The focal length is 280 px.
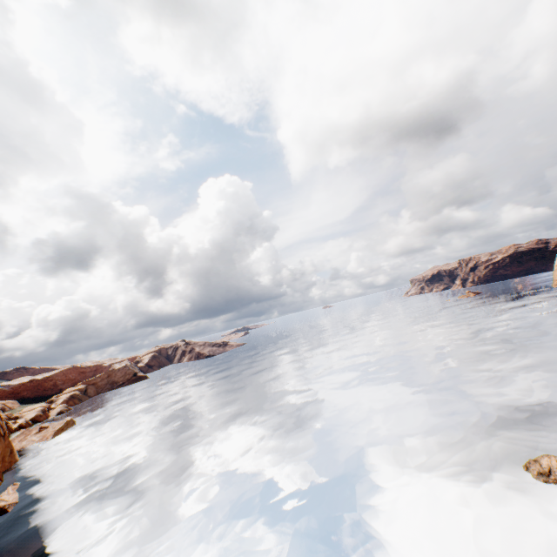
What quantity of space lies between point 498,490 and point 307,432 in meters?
16.9

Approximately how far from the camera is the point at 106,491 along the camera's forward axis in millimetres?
27766

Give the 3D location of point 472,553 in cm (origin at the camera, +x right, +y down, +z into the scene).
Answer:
(906, 1284, 1302)

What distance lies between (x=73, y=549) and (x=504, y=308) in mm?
85098

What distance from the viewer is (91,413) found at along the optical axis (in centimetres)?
6794

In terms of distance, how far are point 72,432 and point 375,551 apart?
6226 centimetres

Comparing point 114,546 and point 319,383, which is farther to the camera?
point 319,383

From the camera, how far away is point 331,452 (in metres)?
24.4

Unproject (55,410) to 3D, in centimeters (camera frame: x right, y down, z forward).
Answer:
(-6397, 3779, 7981)

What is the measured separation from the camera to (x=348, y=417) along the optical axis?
99.9 ft

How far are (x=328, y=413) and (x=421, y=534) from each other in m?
18.3

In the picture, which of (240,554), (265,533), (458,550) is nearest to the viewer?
(458,550)

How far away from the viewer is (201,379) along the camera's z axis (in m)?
75.6

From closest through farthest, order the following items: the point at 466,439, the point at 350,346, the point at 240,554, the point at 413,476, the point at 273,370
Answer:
1. the point at 240,554
2. the point at 413,476
3. the point at 466,439
4. the point at 273,370
5. the point at 350,346

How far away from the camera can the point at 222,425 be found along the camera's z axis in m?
37.8

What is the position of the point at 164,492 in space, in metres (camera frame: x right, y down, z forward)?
(-10.23, 19.11, 24.91)

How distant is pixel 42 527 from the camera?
2414cm

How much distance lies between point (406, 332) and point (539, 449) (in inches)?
2087

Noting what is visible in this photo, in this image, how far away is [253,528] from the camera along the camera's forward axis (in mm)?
17953

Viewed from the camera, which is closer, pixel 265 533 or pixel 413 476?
pixel 265 533

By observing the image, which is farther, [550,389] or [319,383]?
[319,383]

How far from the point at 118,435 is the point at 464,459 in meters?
48.2

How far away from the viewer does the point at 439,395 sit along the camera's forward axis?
1179 inches
